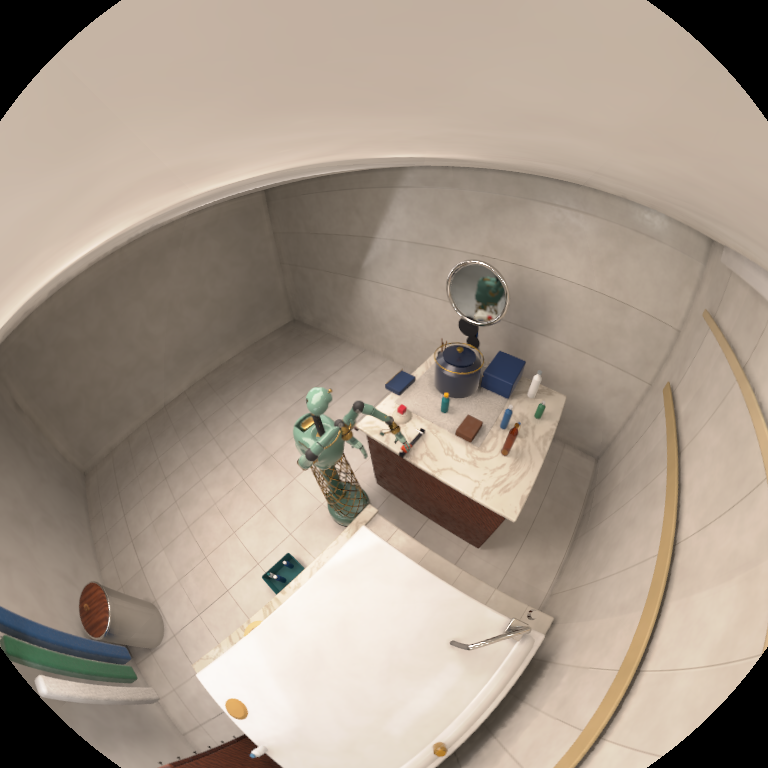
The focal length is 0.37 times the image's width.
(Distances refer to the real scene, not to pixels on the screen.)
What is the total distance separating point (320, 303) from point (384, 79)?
15.221 ft

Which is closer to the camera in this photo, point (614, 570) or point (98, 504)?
point (614, 570)

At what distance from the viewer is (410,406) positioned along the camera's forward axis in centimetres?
209.3

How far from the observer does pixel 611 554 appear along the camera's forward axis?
3.821 ft

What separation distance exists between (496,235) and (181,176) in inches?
96.49

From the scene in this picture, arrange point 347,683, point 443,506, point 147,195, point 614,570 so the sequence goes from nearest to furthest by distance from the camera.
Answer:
1. point 147,195
2. point 347,683
3. point 614,570
4. point 443,506

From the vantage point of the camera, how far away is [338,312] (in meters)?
4.275

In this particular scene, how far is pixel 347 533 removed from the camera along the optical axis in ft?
6.390

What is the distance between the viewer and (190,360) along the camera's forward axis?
12.837 ft

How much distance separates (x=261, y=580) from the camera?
1951mm

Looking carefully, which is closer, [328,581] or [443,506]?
[328,581]

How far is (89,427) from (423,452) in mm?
4972

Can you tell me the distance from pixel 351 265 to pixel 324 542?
3.260m

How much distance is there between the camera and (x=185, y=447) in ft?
10.210

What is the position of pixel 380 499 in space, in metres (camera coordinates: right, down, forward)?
(-0.034, 1.119, 2.562)

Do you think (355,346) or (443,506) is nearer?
(443,506)

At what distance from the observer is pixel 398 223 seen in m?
2.636

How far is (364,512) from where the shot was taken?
2.075 m

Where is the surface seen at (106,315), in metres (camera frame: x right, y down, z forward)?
(-3.894, -0.961, 2.469)

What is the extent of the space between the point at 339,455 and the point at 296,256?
3702mm

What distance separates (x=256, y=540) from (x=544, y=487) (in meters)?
2.946

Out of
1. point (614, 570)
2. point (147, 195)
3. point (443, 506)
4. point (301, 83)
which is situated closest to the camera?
point (301, 83)

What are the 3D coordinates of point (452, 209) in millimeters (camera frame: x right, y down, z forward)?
(628, -1599, 2176)
